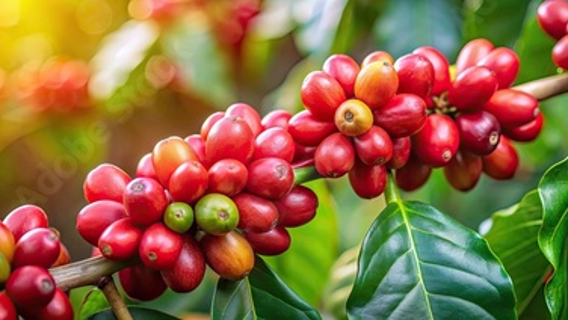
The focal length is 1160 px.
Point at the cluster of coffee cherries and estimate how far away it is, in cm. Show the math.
Location: (416, 118)
Endpoints: (289, 124), (540, 112)
Size in the image = sqrt((540 - 289)^2 + (124 - 112)^2) = 251 px
True size: about 6.8 cm
Depth = focal length * true size / size in the image = 1160 * 6.8 / 251 = 31.4 cm
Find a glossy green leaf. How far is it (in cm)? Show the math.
Location: (520, 248)
Endpoints: (515, 204), (523, 311)
Size in the image = sqrt((523 - 515)^2 + (311 - 204)^2) = 107 px
True size: about 3.3 cm
Depth = focal length * true size / size in the image = 1160 * 3.3 / 107 = 35.8 cm
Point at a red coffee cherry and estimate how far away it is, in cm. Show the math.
Location: (186, 267)
Endpoints: (177, 292), (194, 237)
Size in the image = sqrt((194 - 177)^2 + (292 - 237)^2) = 58 px
True size: about 1.4 cm
Depth = focal length * true size / size in the image = 1160 * 1.4 / 58 = 28.0 cm
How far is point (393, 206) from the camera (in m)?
0.322
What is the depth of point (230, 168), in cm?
29.6
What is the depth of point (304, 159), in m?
0.322
